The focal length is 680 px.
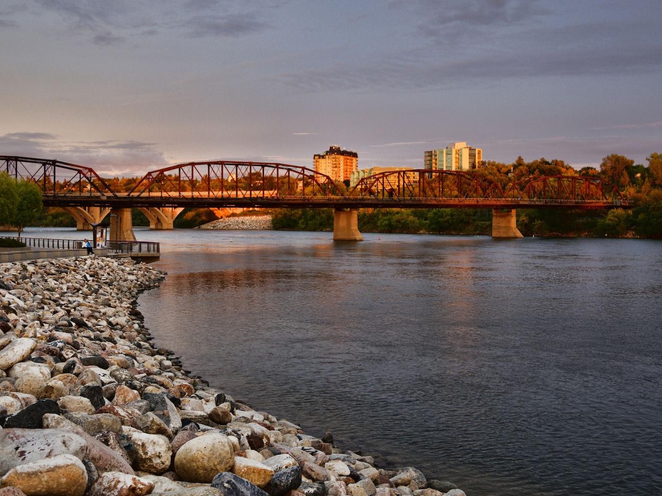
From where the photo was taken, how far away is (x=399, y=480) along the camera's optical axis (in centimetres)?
1114

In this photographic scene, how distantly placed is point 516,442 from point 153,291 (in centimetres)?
3434

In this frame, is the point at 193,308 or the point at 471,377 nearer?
the point at 471,377

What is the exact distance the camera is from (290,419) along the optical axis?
52.2 ft

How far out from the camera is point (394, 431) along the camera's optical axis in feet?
49.7

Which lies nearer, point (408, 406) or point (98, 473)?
point (98, 473)

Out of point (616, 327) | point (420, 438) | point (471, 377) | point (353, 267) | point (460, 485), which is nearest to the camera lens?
point (460, 485)

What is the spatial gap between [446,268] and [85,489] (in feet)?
195

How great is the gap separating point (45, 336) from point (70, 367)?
4.67 meters

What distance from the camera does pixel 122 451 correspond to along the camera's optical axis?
8.06 metres

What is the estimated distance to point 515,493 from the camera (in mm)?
11967

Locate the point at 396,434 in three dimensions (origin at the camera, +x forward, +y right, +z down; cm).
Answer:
(1494, 141, 403)

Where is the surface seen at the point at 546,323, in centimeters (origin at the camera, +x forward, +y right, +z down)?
(3087, 967, 337)

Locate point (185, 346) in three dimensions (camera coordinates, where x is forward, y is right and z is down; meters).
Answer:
(25.46, -5.42, 3.65)

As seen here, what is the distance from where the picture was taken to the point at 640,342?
86.0 ft

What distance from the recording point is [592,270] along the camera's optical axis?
6212cm

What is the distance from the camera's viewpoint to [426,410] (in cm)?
1678

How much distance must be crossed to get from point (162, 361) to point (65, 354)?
5.94 metres

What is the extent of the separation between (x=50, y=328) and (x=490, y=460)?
1388 centimetres

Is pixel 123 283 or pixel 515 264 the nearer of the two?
pixel 123 283

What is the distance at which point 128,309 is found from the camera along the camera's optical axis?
34373 mm

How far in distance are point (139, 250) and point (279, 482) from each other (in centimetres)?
6890

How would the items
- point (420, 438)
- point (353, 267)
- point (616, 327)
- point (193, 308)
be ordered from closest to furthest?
point (420, 438) < point (616, 327) < point (193, 308) < point (353, 267)
